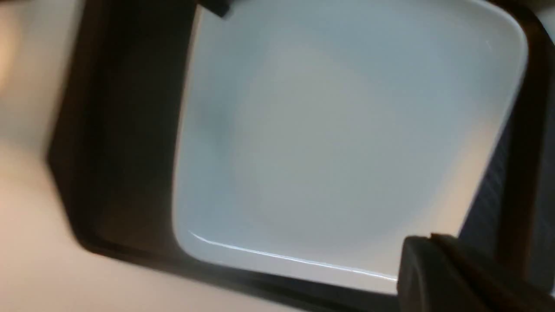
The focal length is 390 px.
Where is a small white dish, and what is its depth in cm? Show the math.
Pixel: (349, 96)
Edges: (181, 111), (490, 155)
Size in the image = √((490 − 181)² + (155 − 111)²) = 312 px
True size ≈ 27.5 cm
Depth = focal length × true size / size in the image = 390 × 27.5 / 312 = 34.4 cm
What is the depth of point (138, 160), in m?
0.358
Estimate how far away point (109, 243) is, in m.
0.354
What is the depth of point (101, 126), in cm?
36.2
